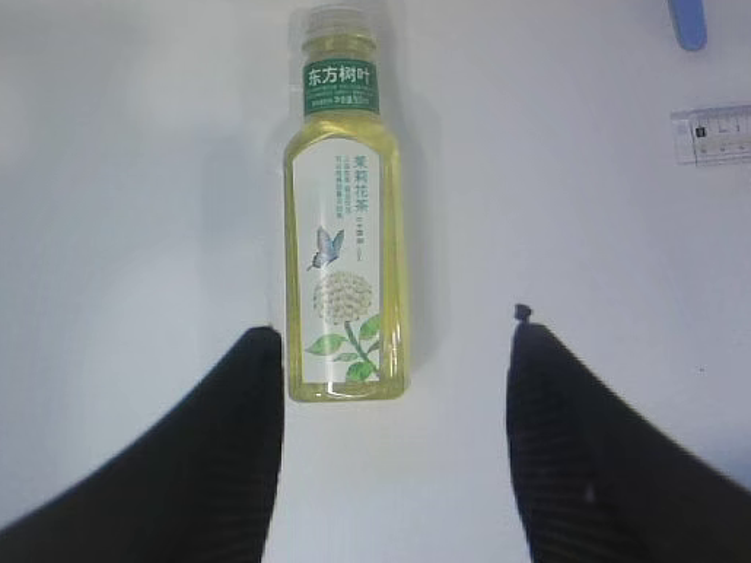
Moving left or right — which one takes the gripper away from the bottle near <343, 219>?
Right.

If the green label near <337, 85> had to go to where the bottle near <343, 219> is, what would the move be in the camera's left/right, up/down and forward/back directions? I need it in centimeters.
0.4 cm to the right, then 6.9 cm down, then 2.1 cm back.

